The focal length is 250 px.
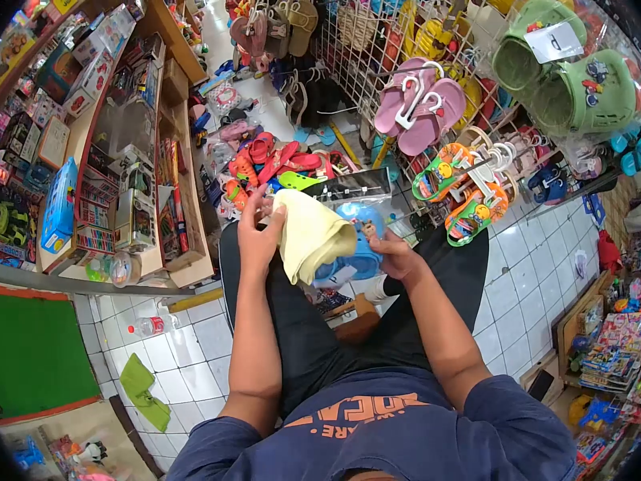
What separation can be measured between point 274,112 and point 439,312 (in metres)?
1.265

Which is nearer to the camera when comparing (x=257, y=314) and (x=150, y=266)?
(x=257, y=314)

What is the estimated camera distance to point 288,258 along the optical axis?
394 mm

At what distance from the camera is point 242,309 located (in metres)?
0.394

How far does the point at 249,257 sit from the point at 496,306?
3.924ft

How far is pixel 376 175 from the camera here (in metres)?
0.366

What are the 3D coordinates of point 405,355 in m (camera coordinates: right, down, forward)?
(0.164, 0.224, 0.422)

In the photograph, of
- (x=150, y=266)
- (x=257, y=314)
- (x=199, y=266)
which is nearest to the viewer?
(x=257, y=314)

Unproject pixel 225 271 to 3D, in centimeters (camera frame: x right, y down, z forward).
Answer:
(-20.5, 6.8, 50.2)

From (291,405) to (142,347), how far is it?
117.5cm

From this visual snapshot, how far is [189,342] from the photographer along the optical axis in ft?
3.359

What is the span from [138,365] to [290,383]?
1128mm

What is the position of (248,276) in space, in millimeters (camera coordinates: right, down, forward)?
(-121, 60, 397)

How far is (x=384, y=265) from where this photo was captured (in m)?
0.430

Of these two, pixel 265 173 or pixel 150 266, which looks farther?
pixel 265 173

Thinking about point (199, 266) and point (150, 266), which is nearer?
point (150, 266)

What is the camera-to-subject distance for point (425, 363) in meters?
0.396

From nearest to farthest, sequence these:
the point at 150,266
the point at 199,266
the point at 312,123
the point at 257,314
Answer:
the point at 257,314, the point at 150,266, the point at 199,266, the point at 312,123

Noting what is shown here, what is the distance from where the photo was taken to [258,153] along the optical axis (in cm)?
99.5

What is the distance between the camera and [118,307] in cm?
105.3

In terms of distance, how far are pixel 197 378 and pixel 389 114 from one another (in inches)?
53.43

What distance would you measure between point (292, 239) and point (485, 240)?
45.3 centimetres

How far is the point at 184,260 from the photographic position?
0.846 meters
